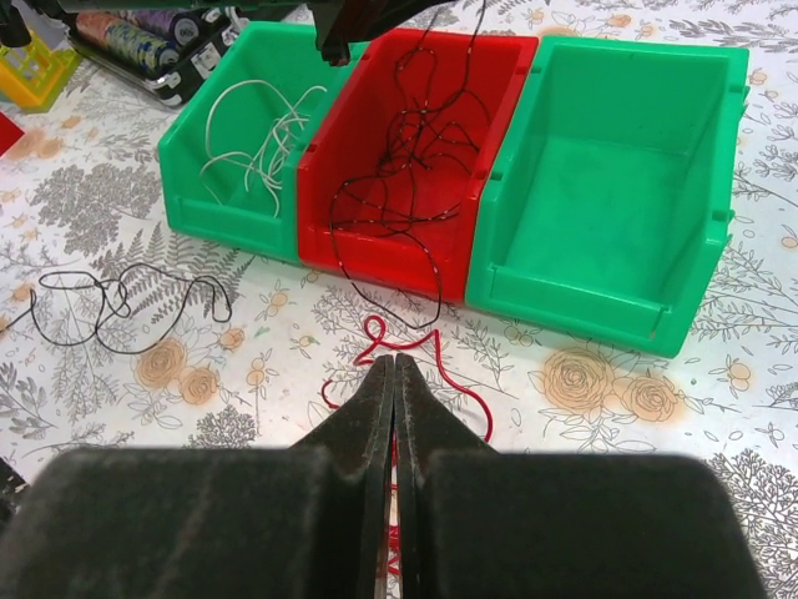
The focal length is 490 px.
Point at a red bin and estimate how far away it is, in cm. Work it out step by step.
Pixel: (347, 149)
Opposite edges: (366, 280), (438, 33)
Span in pixels = sqrt((438 - 366)^2 + (280 - 33)^2) = 257 px
Actual span ≈ 18.2 cm
Distance = focal length * actual span / span in pixels = 490 * 18.2 / 257 = 34.7 cm
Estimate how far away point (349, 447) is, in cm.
8.0
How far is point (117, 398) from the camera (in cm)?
35.2
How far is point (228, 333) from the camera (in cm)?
35.8
